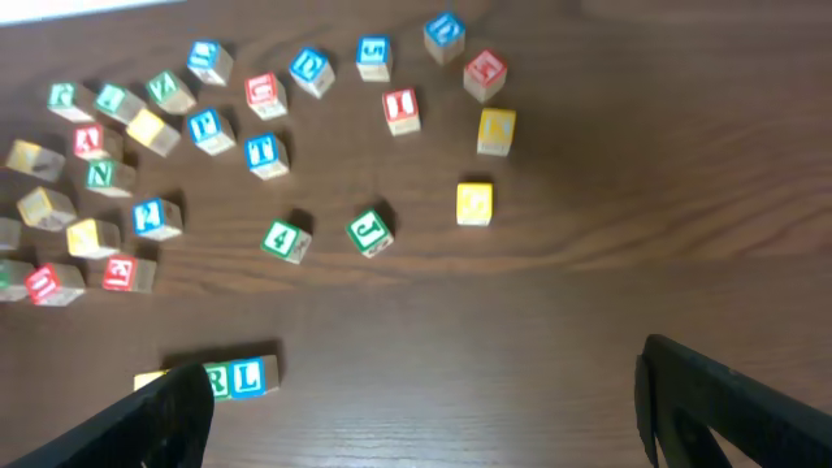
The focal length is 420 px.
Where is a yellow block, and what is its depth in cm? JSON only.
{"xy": [475, 194], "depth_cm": 37.1}
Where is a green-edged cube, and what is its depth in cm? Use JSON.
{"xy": [368, 232], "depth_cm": 37.6}
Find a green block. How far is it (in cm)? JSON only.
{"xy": [224, 384], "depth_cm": 36.2}
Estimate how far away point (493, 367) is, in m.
0.37
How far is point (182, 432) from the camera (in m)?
0.08
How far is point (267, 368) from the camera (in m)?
0.37
